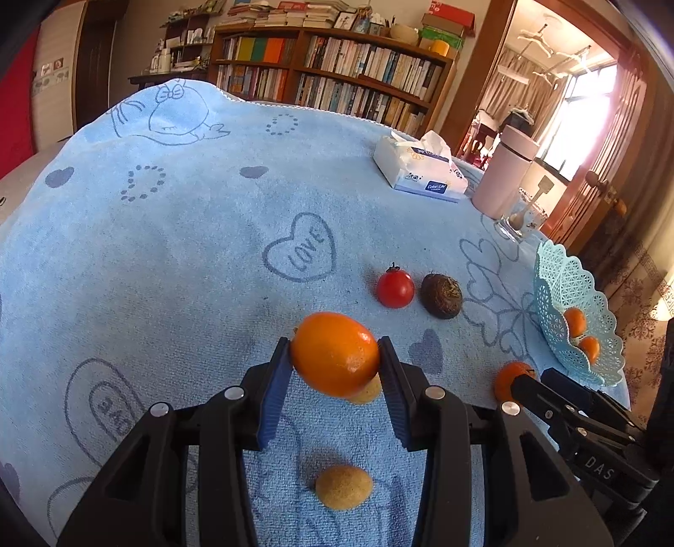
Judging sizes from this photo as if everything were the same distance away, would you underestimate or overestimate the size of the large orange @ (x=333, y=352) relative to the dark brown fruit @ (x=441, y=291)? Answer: Overestimate.
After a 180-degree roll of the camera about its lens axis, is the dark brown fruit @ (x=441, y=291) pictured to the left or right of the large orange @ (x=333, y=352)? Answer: Left.
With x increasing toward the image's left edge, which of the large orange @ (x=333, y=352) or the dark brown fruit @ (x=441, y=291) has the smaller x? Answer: The dark brown fruit.
